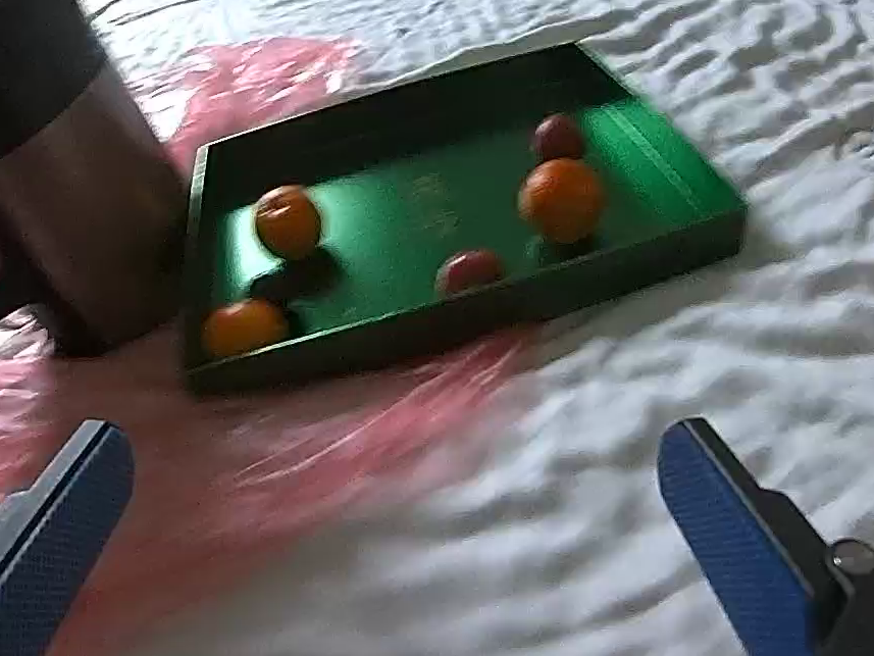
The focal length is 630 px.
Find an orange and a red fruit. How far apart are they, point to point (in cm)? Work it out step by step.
Orange: at (563, 194), depth ≈ 31.7 cm
Red fruit: at (477, 267), depth ≈ 30.2 cm
Difference in the image plane ≈ 6.0 cm
Depth difference = 31.7 - 30.2 = 1.5 cm
Total distance = sqrt(difference in the image plane^2 + depth difference^2) = sqrt(6.0^2 + 1.5^2) = 6.2 cm
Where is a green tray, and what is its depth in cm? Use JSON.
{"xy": [415, 170], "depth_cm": 41.7}
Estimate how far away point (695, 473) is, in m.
0.093
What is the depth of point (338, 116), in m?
0.456
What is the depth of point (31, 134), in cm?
27.7
